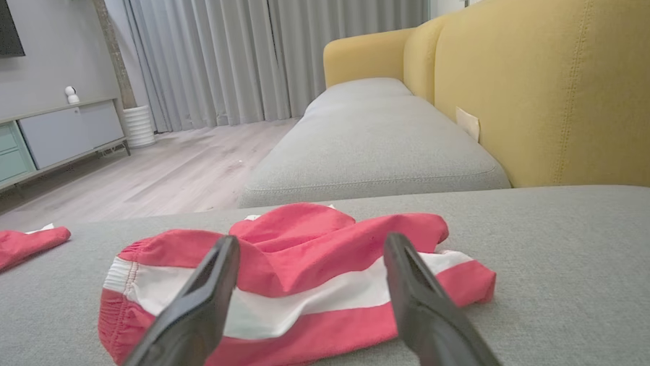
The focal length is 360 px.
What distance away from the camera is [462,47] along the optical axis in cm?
116.5

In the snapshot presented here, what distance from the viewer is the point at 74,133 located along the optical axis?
2.495m

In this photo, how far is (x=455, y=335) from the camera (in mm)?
68

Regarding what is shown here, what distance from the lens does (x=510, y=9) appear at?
789 mm

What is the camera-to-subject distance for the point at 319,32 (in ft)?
12.320

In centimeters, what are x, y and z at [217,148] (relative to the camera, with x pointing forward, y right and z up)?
(294.4, -89.3, 28.2)

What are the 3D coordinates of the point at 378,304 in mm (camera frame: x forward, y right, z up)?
(255, 39, -89)

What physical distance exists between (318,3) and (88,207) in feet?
9.450

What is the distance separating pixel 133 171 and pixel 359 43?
1.973 m

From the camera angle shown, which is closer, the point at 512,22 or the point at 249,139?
the point at 512,22

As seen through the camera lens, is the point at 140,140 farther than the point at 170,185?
Yes

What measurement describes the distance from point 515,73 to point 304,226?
0.613 meters

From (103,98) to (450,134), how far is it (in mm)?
2918

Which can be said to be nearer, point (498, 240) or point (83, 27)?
point (498, 240)

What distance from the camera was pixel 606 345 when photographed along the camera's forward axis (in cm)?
22.5

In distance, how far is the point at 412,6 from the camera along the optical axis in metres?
3.621

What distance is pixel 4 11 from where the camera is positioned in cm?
236.2

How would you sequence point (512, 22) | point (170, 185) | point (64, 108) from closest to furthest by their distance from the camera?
point (512, 22) < point (170, 185) < point (64, 108)

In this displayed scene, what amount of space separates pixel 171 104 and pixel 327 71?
211.6cm

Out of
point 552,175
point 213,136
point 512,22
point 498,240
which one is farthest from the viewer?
point 213,136

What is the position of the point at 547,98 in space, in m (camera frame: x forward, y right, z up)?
(0.616, 0.368, 0.138)

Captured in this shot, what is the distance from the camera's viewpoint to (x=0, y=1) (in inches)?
91.86

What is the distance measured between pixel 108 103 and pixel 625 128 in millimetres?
3304
